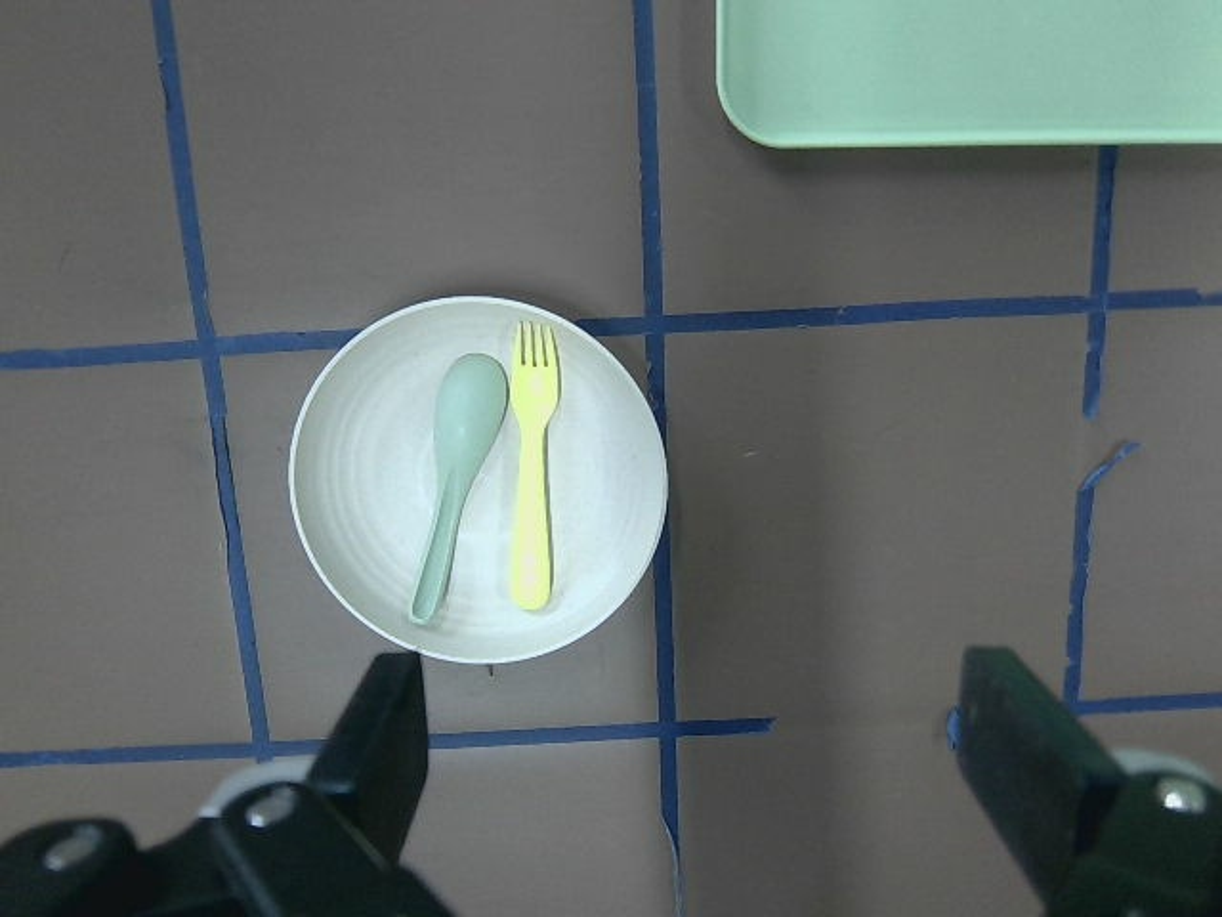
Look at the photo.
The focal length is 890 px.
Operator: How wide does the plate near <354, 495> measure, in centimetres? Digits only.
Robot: 20.0
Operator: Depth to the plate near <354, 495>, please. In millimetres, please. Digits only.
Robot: 491
